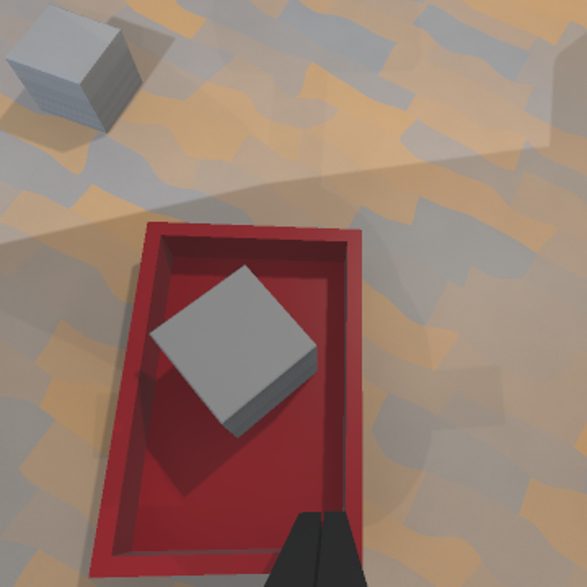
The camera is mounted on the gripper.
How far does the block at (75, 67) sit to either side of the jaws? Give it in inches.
Around 3.6 in left.

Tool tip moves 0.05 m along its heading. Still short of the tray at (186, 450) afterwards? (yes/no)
no

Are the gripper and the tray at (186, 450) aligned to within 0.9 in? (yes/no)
no

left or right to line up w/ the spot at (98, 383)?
Left, judging by the image.

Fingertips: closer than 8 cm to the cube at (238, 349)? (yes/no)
yes

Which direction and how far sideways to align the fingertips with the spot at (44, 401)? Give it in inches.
I'd say 3.7 in left.

